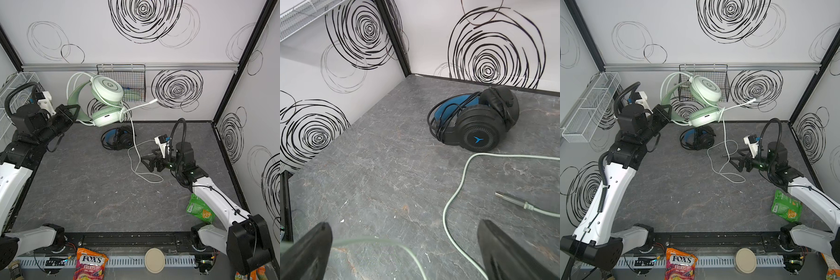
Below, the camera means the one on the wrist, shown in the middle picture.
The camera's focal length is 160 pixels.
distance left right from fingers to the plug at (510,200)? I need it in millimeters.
188 millimeters to the right
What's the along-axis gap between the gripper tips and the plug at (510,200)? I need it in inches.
approximately 5.3 inches
